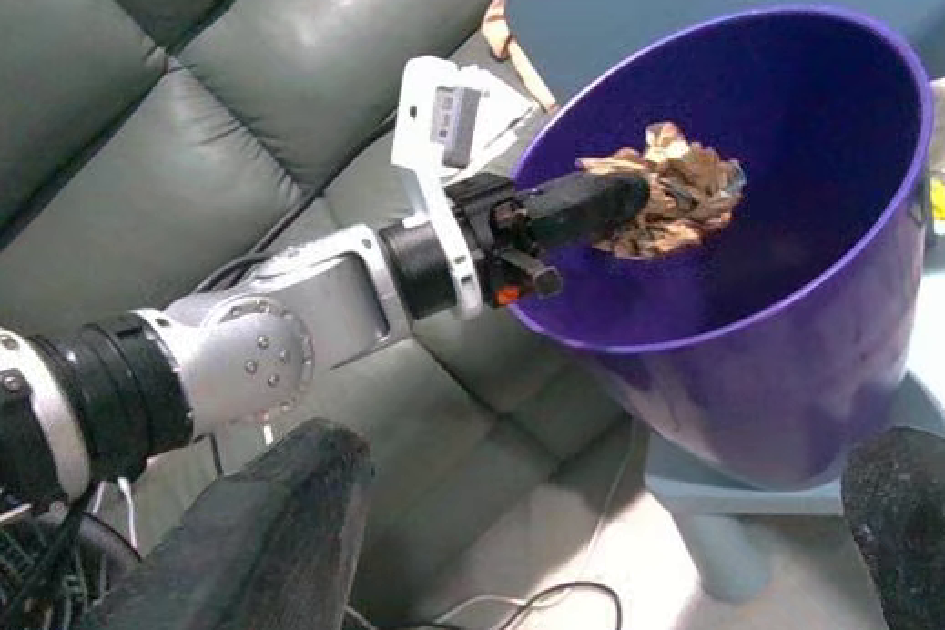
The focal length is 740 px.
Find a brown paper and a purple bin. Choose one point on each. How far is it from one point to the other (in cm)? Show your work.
Brown paper: at (698, 186), depth ≈ 40.0 cm
Purple bin: at (754, 346), depth ≈ 39.2 cm
Offset across the image ≈ 9.2 cm
Depth offset = 40.0 − 39.2 = 0.8 cm
Distance = √(offset across the image² + depth offset²) = √(9.2² + 0.8²) = 9.2 cm
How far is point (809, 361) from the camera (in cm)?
41.8
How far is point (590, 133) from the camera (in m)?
0.559
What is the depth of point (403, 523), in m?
0.939
